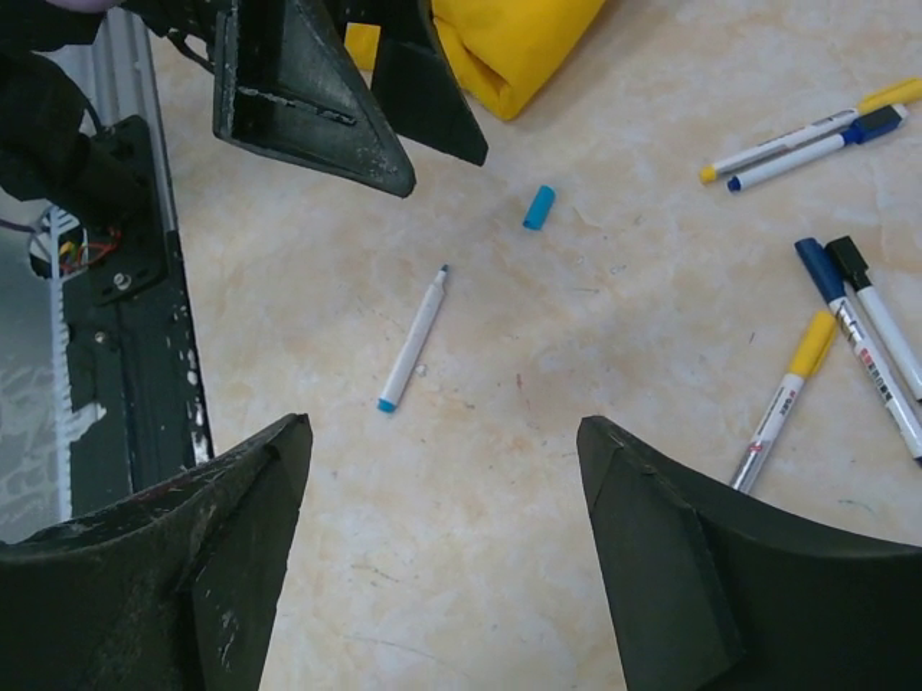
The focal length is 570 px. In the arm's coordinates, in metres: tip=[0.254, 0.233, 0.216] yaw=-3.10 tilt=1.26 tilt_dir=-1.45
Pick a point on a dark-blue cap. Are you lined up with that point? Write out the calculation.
Dark-blue cap: pixel (830, 284)
Spot straight below the gripper: (536, 507)
Error right in the image: about 0.177 m
Error up in the image: about 0.118 m
Image right, in the arm's axes = (cos(yaw), sin(yaw)) = (cos(-3.10), sin(-3.10)) = (-0.999, -0.042)
Image up, in the arm's axes = (-sin(yaw), cos(yaw)) = (0.042, -0.999)
Move = error right * image right + error up * image up = 0.177 * (-0.999, -0.042) + 0.118 * (0.042, -0.999) = (-0.172, -0.125) m
Goal = tip + move = (0.254, 0.233) + (-0.172, -0.125) = (0.082, 0.108) m
Length of the move = sqrt((-0.172)^2 + (-0.125)^2) = 0.213 m
Lined up (within 0.02 m)? 0.213 >= 0.02, so no
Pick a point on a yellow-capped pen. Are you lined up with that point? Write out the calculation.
Yellow-capped pen: pixel (741, 161)
Spot straight below the gripper: (536, 507)
Error right in the image: about 0.145 m
Error up in the image: about 0.211 m
Image right, in the arm's axes = (cos(yaw), sin(yaw)) = (cos(-3.10), sin(-3.10)) = (-0.999, -0.042)
Image up, in the arm's axes = (-sin(yaw), cos(yaw)) = (0.042, -0.999)
Move = error right * image right + error up * image up = 0.145 * (-0.999, -0.042) + 0.211 * (0.042, -0.999) = (-0.136, -0.217) m
Goal = tip + move = (0.254, 0.233) + (-0.136, -0.217) = (0.118, 0.016) m
Length of the move = sqrt((-0.136)^2 + (-0.217)^2) = 0.256 m
Lined up (within 0.02 m)? 0.256 >= 0.02, so no
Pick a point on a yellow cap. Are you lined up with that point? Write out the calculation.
Yellow cap: pixel (817, 339)
Spot straight below the gripper: (536, 507)
Error right in the image: about 0.164 m
Error up in the image: about 0.085 m
Image right, in the arm's axes = (cos(yaw), sin(yaw)) = (cos(-3.10), sin(-3.10)) = (-0.999, -0.042)
Image up, in the arm's axes = (-sin(yaw), cos(yaw)) = (0.042, -0.999)
Move = error right * image right + error up * image up = 0.164 * (-0.999, -0.042) + 0.085 * (0.042, -0.999) = (-0.160, -0.092) m
Goal = tip + move = (0.254, 0.233) + (-0.160, -0.092) = (0.094, 0.141) m
Length of the move = sqrt((-0.160)^2 + (-0.092)^2) = 0.185 m
Lined up (within 0.02 m)? 0.185 >= 0.02, so no
